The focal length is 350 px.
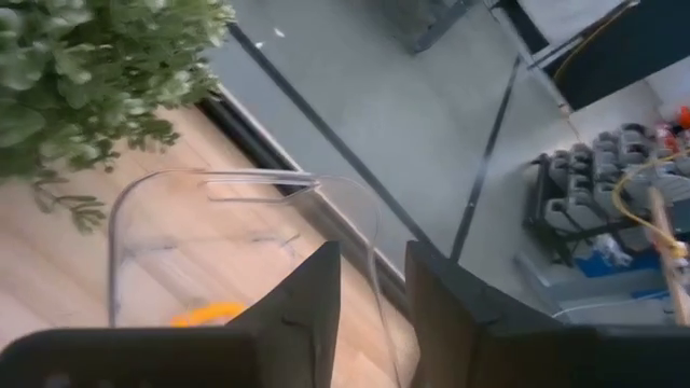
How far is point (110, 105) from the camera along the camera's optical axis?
132 mm

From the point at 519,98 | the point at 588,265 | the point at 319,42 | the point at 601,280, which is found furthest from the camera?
the point at 519,98

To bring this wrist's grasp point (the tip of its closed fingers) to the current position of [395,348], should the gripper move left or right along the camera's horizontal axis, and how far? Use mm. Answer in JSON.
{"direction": "right", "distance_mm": 43}

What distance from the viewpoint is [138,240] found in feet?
0.824

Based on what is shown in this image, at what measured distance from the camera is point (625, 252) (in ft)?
7.964

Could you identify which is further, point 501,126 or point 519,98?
point 519,98

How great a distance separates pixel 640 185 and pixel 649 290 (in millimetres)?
618

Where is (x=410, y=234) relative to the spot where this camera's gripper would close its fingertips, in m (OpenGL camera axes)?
(0.330, -0.170, -1.626)

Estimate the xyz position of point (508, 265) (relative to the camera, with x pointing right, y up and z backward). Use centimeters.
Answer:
(104.5, -43.5, -218.2)

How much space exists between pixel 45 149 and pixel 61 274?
14.0cm

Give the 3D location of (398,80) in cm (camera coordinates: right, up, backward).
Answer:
(35.6, 72.6, -218.7)

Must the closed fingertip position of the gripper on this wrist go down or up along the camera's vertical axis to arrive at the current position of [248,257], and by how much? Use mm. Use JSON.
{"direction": "down", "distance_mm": 33}

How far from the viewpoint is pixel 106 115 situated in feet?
0.429

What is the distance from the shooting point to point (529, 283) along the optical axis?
225.9 cm

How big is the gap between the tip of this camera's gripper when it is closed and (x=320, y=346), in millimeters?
49

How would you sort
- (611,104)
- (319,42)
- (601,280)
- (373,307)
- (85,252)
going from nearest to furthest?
(85,252) < (373,307) < (319,42) < (601,280) < (611,104)

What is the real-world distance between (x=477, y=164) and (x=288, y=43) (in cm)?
150.4

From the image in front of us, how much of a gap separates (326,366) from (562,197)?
9.617 feet

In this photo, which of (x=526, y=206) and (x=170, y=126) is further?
(x=526, y=206)

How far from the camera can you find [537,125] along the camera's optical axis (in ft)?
11.433

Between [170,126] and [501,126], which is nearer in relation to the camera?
[170,126]

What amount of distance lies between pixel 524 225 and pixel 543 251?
9.40 inches

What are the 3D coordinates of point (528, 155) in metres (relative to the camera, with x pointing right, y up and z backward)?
(1.650, 0.357, -3.067)

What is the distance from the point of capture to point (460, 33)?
122.09 inches

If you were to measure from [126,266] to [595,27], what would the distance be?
4.684 m

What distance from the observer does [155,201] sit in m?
0.268

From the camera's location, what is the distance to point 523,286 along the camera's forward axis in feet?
7.243
